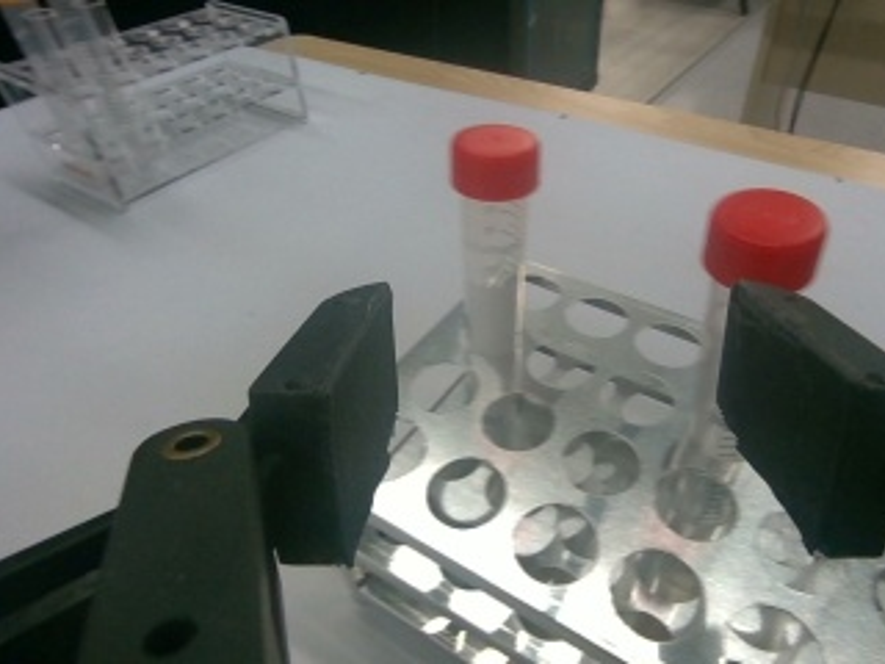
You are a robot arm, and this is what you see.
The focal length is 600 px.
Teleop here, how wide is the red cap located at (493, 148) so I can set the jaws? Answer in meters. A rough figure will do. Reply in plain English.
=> The red cap located at (493, 148) has a width of 0.02 m.
